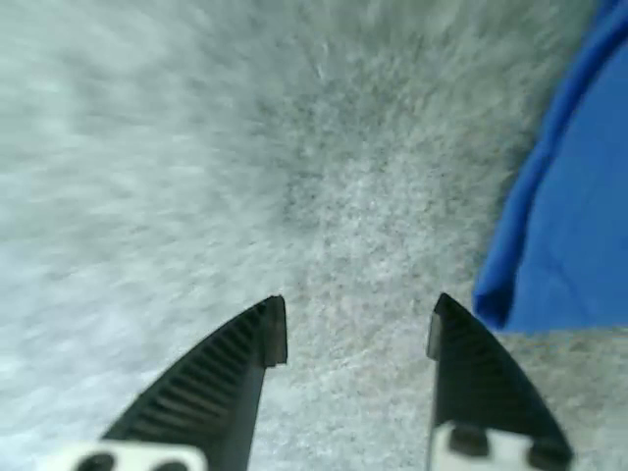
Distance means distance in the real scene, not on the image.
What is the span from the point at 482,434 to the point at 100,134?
0.368 ft

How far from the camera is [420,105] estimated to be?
0.121m

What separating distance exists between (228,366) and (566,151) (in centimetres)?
10.7

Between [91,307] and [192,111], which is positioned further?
[91,307]

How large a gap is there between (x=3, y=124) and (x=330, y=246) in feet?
0.317

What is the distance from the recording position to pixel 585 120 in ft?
0.392

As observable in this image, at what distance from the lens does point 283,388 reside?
18.5 centimetres

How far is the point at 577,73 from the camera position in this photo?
114 mm

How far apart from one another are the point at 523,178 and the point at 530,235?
0.018 metres

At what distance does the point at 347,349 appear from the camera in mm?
176

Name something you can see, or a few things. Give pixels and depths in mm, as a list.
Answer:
- fuzzy grey table (197, 147): 122 mm

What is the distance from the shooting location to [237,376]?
0.322 feet

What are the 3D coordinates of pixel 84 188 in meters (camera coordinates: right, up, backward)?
(-0.065, 0.013, -0.126)

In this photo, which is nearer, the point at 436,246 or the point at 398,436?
the point at 436,246

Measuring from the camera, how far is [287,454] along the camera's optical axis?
21.2 centimetres

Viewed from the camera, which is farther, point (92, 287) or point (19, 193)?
point (92, 287)

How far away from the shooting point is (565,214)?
13.5 cm

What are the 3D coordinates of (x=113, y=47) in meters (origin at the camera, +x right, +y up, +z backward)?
(-0.047, 0.045, -0.105)
